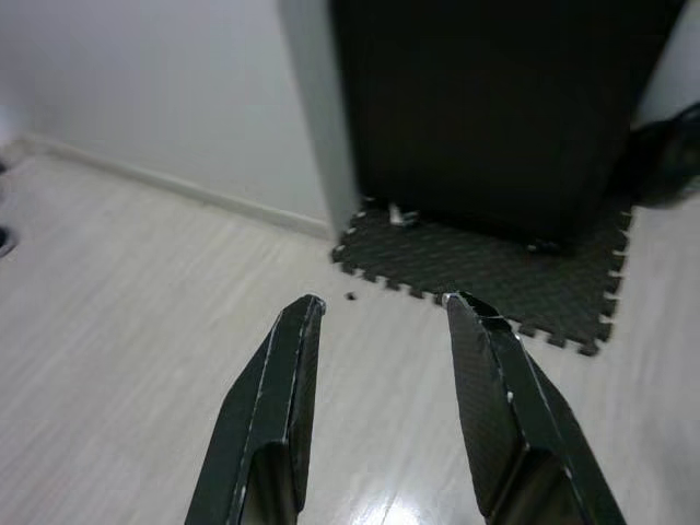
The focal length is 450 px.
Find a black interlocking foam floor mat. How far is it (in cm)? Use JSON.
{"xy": [492, 268], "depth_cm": 92.3}
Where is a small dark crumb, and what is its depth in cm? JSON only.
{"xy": [350, 296], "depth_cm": 93.8}
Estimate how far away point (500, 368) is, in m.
0.076
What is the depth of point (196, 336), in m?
0.963
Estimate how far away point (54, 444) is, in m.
0.854
